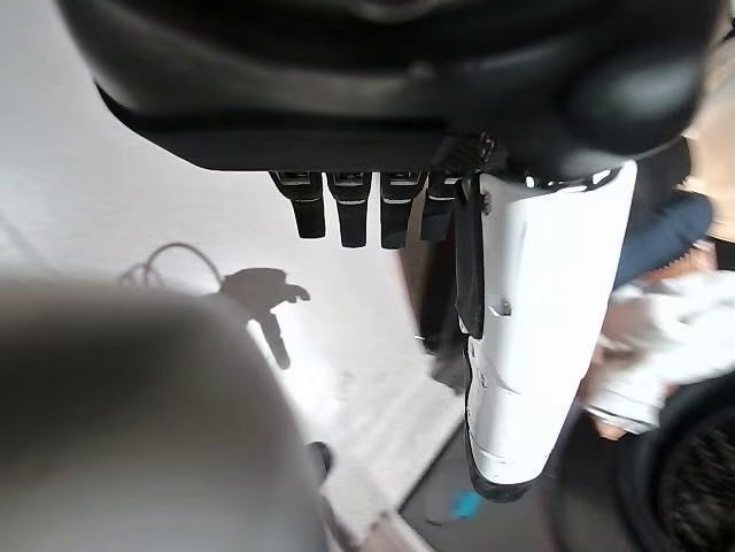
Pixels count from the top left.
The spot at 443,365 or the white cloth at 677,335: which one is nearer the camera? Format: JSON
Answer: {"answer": "white cloth at 677,335"}
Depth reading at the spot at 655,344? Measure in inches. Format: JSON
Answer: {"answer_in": 15.1}
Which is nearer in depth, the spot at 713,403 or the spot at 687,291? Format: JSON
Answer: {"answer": "spot at 687,291"}
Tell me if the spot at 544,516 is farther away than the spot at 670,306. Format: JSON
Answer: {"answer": true}
